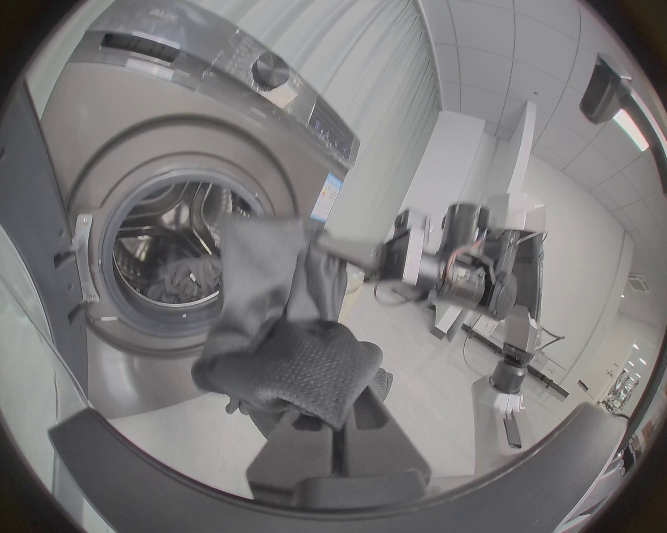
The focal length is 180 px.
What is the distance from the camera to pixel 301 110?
256mm

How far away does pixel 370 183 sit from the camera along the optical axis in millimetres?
1529

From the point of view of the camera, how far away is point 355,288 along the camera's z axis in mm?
1053

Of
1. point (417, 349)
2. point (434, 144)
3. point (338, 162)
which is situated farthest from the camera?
point (434, 144)

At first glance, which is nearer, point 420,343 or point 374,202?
point 420,343

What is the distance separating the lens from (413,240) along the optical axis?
5.84 inches

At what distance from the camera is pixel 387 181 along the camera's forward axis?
1.753 metres

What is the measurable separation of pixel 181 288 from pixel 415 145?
2541mm

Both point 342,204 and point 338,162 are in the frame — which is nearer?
point 338,162

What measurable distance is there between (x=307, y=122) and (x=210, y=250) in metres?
0.512

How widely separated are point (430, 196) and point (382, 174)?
102.3cm

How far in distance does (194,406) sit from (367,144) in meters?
1.758

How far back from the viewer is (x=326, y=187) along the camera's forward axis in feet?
1.369

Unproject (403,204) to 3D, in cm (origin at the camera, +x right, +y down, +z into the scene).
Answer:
(98.6, -86.6, 235.6)

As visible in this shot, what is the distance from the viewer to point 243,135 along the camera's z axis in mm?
224

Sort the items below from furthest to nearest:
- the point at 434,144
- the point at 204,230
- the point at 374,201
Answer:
the point at 434,144 > the point at 374,201 > the point at 204,230

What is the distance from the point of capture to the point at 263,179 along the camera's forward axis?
29.7 centimetres

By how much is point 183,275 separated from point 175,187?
244 millimetres

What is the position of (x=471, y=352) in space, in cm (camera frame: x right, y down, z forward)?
(154.3, 96.2, 156.4)

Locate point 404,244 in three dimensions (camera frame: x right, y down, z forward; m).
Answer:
(0.063, -0.019, 0.153)

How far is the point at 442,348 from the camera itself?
55.94 inches

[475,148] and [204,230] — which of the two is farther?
[475,148]

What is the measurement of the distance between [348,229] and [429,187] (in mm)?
1477
